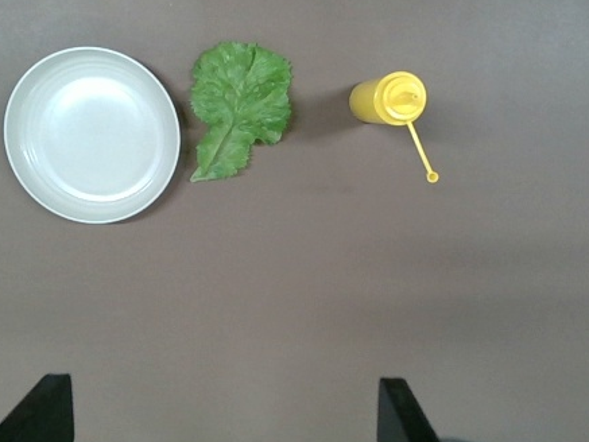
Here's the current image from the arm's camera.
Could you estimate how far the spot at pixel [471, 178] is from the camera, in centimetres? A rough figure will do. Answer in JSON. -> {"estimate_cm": 63}
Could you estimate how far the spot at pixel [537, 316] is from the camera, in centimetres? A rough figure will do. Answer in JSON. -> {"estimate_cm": 67}
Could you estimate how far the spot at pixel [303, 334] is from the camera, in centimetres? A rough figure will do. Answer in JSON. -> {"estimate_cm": 66}
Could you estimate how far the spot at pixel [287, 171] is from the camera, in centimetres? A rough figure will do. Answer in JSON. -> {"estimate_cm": 62}
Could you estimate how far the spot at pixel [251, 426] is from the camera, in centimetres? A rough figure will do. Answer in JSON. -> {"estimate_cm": 68}
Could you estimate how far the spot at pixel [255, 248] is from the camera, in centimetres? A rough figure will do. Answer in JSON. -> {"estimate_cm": 64}
